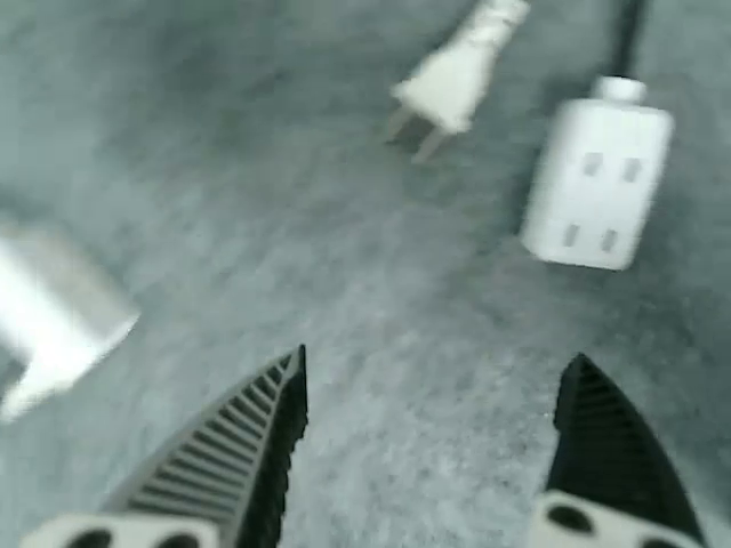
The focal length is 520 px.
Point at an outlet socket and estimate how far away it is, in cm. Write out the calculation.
Location: (600, 183)
Endpoints: (568, 264), (629, 79)
Size in the image = √((629 - 568)² + (264 - 79)²) = 195 px
True size ≈ 5.3 cm
Distance from the camera = focal length · true size / size in the image = 520 · 5.3 / 195 = 14.1 cm
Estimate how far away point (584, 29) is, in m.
0.14
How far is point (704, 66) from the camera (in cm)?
14.9
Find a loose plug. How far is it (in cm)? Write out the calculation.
Location: (455, 83)
Endpoints: (436, 50), (483, 97)
Size in the image = √((483 - 436)² + (97 - 50)²) = 66 px
True size ≈ 1.9 cm
Distance from the camera = focal length · true size / size in the image = 520 · 1.9 / 66 = 15.0 cm
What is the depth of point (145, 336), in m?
0.18
